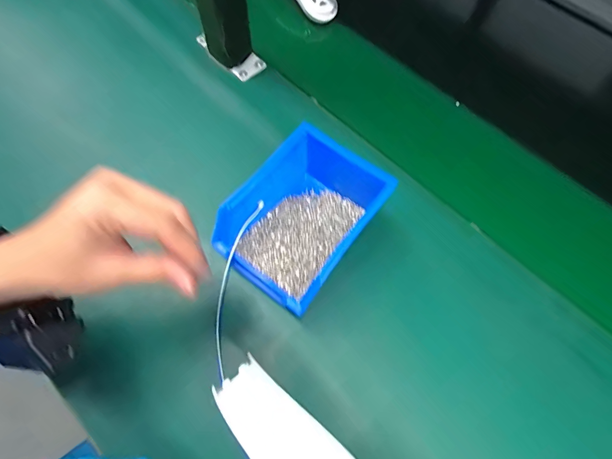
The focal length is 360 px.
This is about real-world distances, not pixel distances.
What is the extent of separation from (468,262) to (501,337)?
7.6cm

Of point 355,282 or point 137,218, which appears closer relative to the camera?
point 137,218

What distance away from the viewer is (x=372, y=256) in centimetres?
36.7

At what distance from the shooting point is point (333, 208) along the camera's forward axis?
1.223 ft

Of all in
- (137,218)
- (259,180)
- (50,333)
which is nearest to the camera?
(137,218)

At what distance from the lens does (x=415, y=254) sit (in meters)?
0.367

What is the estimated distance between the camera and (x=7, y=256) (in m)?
0.212

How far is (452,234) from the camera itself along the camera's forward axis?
368mm

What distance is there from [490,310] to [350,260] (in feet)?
0.472

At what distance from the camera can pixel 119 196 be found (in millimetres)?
198

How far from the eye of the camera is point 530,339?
0.341 metres

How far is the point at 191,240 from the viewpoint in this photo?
0.206 m

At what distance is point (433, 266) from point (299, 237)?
0.139 m

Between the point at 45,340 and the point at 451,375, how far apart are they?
33.2cm

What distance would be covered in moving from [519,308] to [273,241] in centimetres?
24.7

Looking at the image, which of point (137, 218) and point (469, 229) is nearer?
point (137, 218)

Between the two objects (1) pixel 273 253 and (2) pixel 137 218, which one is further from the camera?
(1) pixel 273 253

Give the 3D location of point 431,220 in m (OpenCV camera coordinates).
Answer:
(0.130, -0.009, 0.371)

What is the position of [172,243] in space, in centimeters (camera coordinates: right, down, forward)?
(-7.4, 0.8, 19.8)

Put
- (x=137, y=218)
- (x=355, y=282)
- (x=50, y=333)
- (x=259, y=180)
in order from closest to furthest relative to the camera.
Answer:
1. (x=137, y=218)
2. (x=50, y=333)
3. (x=259, y=180)
4. (x=355, y=282)

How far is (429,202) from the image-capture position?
37.2 centimetres

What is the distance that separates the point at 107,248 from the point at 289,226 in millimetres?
191

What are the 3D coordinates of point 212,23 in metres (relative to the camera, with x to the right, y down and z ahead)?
(-0.110, -0.242, 0.420)
